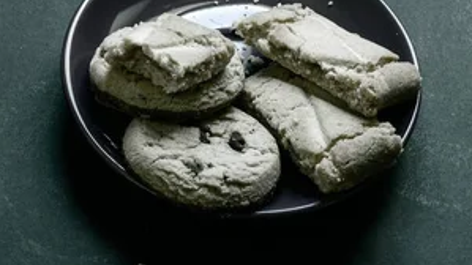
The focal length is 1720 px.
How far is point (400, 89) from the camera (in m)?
0.71
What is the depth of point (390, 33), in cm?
75.1
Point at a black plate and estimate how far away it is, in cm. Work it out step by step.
Location: (218, 5)
Edge pixels: (67, 33), (401, 24)
Span in the image = √((401 - 67)² + (33 - 24)²) = 334 px
Actual span ≈ 15.0 cm
Depth = focal length × actual span / span in the image = 1720 × 15.0 / 334 = 77.2 cm
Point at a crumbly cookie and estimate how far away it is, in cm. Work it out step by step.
Location: (332, 57)
Edge pixels: (242, 19), (412, 95)
Span in the image = √((412 - 242)² + (95 - 19)²) = 186 px
Actual span ≈ 7.8 cm
Depth = focal length × actual span / span in the image = 1720 × 7.8 / 186 = 72.1 cm
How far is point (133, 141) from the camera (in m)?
0.70
